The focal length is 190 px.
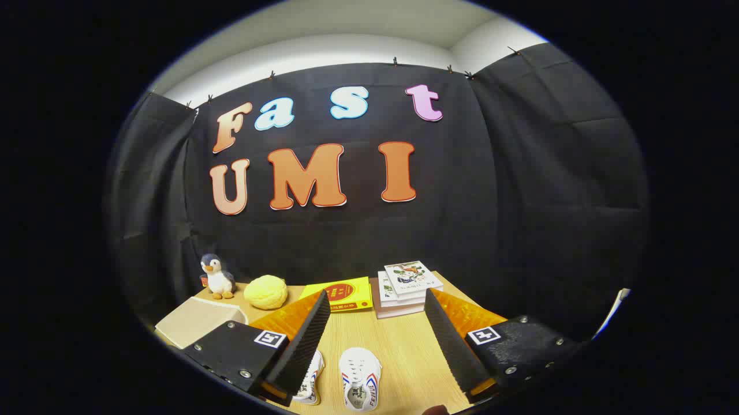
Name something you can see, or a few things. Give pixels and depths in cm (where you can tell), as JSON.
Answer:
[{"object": "toy penguin", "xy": [217, 276]}, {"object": "yellow book", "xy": [345, 294], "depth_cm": 56.0}, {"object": "beige box", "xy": [193, 323]}, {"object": "table", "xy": [404, 351], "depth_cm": 33.5}, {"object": "yellow knobbly ball", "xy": [265, 293], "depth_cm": 51.7}]

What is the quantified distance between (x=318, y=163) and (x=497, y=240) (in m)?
1.05

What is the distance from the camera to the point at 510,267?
83.6cm

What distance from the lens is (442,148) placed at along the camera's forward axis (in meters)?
0.88

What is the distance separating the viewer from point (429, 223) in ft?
2.95

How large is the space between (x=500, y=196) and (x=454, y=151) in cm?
38.5

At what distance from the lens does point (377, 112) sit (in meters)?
0.84

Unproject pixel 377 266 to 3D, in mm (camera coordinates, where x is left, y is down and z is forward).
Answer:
(-6, 283, 889)

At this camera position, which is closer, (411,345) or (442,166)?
(411,345)

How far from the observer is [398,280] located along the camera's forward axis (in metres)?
0.57

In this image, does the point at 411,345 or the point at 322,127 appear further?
the point at 322,127

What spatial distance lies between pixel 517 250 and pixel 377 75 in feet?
4.53

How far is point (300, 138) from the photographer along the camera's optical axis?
816mm

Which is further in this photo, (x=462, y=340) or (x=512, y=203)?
(x=512, y=203)

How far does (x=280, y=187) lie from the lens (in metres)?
0.82

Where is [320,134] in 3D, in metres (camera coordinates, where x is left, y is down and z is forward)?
(0.271, -0.454, 0.823)

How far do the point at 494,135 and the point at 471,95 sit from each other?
328mm

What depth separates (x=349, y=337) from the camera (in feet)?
1.34
